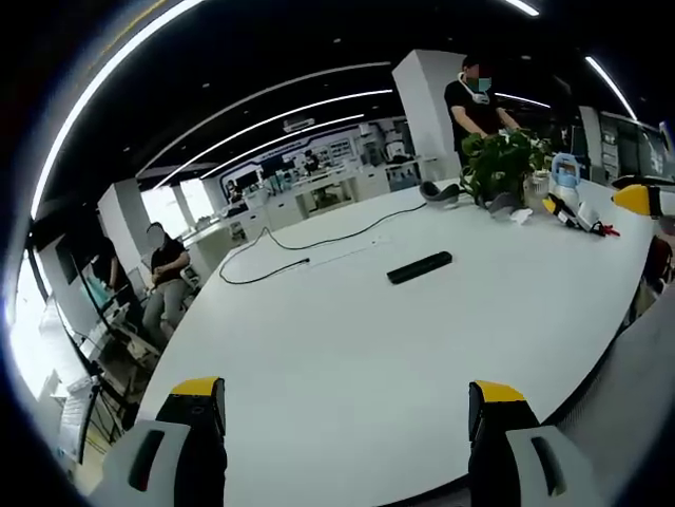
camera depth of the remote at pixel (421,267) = 0.45 m.
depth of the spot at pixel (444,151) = 2.08 m.
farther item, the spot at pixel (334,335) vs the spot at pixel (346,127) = The spot at pixel (346,127).
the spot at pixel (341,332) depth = 0.37 m.
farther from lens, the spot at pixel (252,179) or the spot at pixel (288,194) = The spot at pixel (252,179).
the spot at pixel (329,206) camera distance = 3.35 m.
